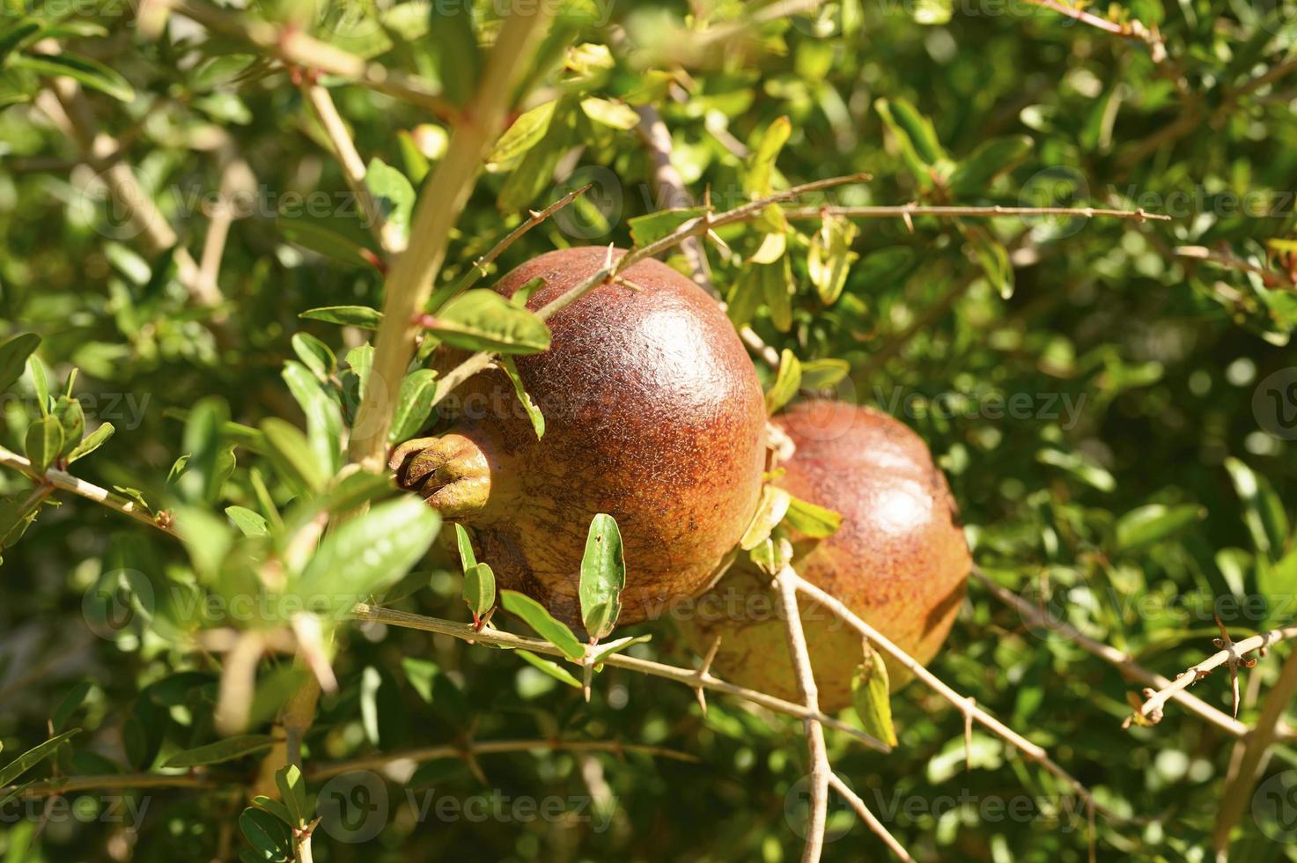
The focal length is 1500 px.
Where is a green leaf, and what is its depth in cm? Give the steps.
Pixel: (370, 552)
Edges: (302, 594), (435, 510)
Apparent span = sqrt((435 - 302)**2 + (594 - 510)**2) = 157 px
Actual span ~ 2.9 cm
Depth = focal length * actual span / apparent span = 1500 * 2.9 / 157 = 27.7 cm
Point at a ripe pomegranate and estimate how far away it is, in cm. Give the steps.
Pixel: (605, 438)
Edges: (490, 564), (721, 312)
Apparent span = sqrt((721 - 490)**2 + (564 - 312)**2) = 342 px
Actual span ~ 8.5 cm
Depth = focal length * actual span / apparent span = 1500 * 8.5 / 342 = 37.3 cm
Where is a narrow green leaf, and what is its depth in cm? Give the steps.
Pixel: (602, 577)
Edges: (600, 638), (605, 512)
Apparent span = sqrt((605 - 600)**2 + (638 - 512)**2) = 126 px
Actual span ~ 2.9 cm
Depth = focal length * actual span / apparent span = 1500 * 2.9 / 126 = 34.5 cm
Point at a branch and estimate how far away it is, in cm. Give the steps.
Pixel: (616, 662)
Edges: (356, 608), (888, 748)
Apparent span = sqrt((888 - 356)**2 + (748 - 608)**2) = 550 px
Actual span ~ 12.9 cm
Depth = focal length * actual span / apparent span = 1500 * 12.9 / 550 = 35.2 cm
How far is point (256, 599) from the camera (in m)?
0.27
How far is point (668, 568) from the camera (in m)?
0.38
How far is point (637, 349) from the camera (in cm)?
37.1
